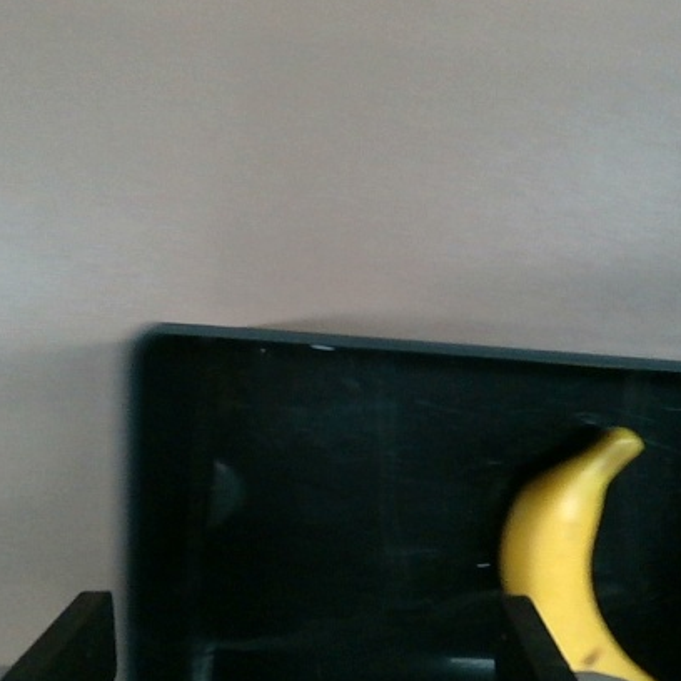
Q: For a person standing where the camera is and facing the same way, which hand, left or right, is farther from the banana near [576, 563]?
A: left
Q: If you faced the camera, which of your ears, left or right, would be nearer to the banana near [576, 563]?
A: left
